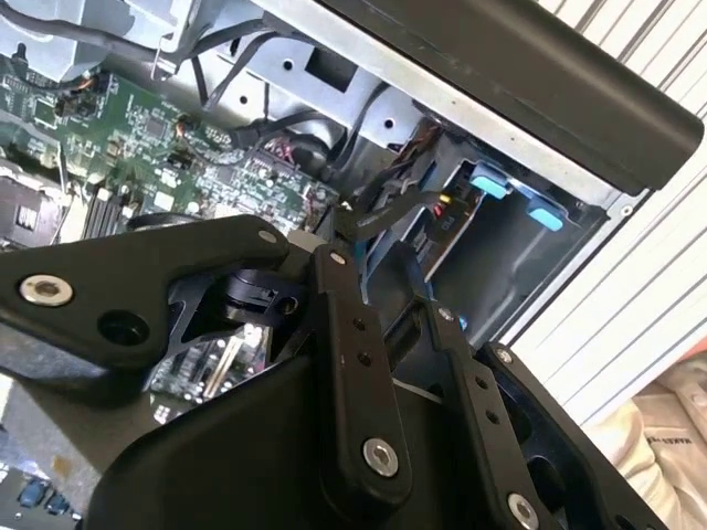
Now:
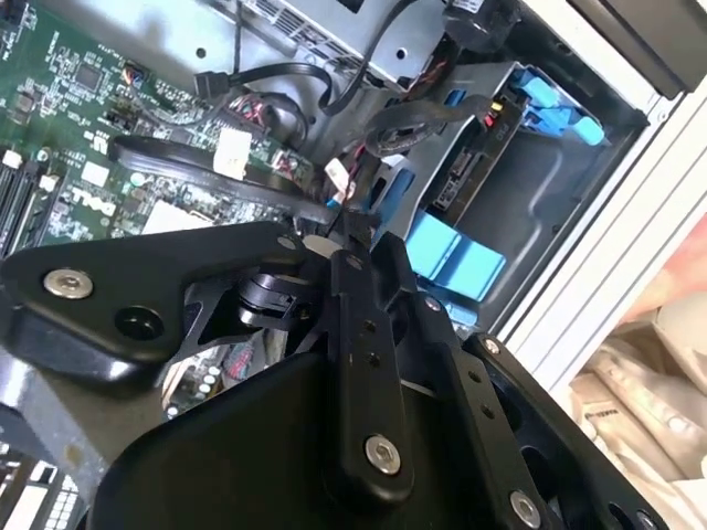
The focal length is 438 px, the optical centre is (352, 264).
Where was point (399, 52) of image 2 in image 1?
[387, 122]
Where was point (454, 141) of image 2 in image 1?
[414, 221]
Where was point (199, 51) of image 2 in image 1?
[242, 98]
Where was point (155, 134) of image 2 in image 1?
[207, 170]
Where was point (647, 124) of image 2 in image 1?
[607, 218]
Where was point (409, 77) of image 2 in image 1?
[398, 143]
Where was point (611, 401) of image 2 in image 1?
[686, 428]
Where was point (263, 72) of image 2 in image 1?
[291, 120]
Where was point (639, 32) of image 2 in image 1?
[584, 140]
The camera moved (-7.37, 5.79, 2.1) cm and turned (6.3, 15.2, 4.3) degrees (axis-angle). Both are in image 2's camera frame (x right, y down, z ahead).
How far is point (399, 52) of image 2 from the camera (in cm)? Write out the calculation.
Same point in image 1: (387, 122)
Lens distortion: small
Without the rotation = (387, 122) rotated by (-6.3, -15.2, -4.3) degrees = (262, 174)
Disparity in x = 262 − 399 = -137 px
Pixels from centre = 262 − 352 = -90 px
Depth = (focal length × move right − pixels from centre × move ahead) / disparity = (438 × (-7.37) − (-90) × 2.1) / (-137) = (-3228.06 − (-189)) / (-137) = -3039.06 / (-137) = 22.2 cm
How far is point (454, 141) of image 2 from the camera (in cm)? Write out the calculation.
Same point in image 1: (414, 221)
Lens distortion: small
Without the rotation = (414, 221) rotated by (-6.3, -15.2, -4.3) degrees = (296, 269)
Disparity in x = 296 − 454 = -158 px
Pixels from centre = 296 − 352 = -56 px
Depth = (focal length × move right − pixels from centre × move ahead) / disparity = (438 × (-7.37) − (-56) × 2.1) / (-158) = (-3228.06 − (-117.6)) / (-158) = -3110.46 / (-158) = 19.7 cm
